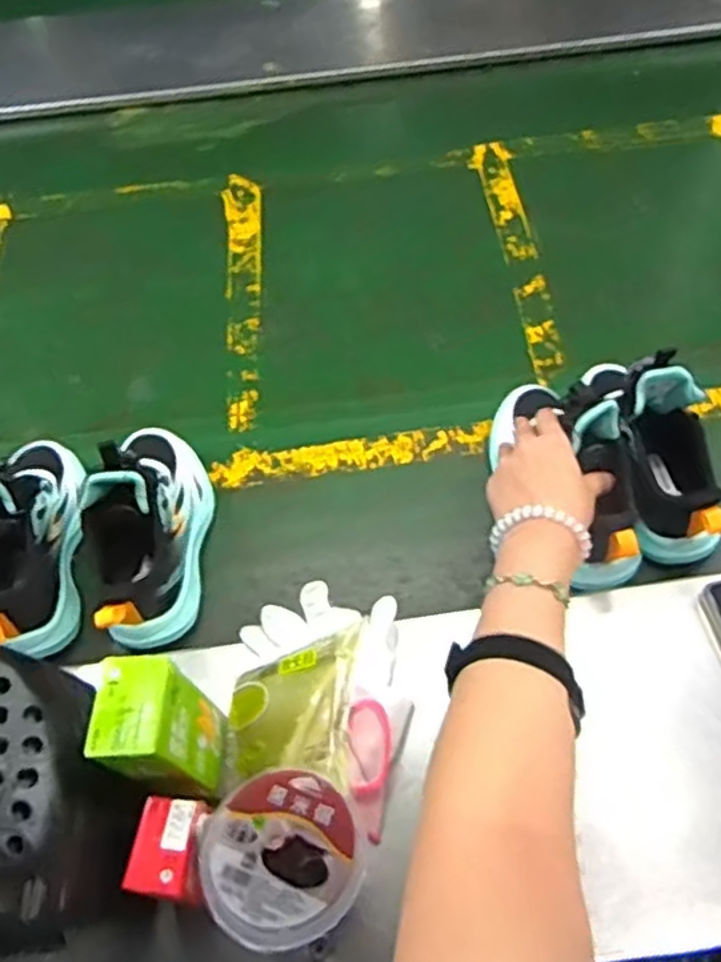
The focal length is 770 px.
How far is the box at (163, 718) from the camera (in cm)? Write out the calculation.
Opposite edges: (163, 655), (163, 793)
True size ≈ 8.4 cm
Apparent size = 793 − 655 = 138 px
Distance = focal length × true size ÷ apparent size = 770 × 8.4 ÷ 138 = 46.9 cm
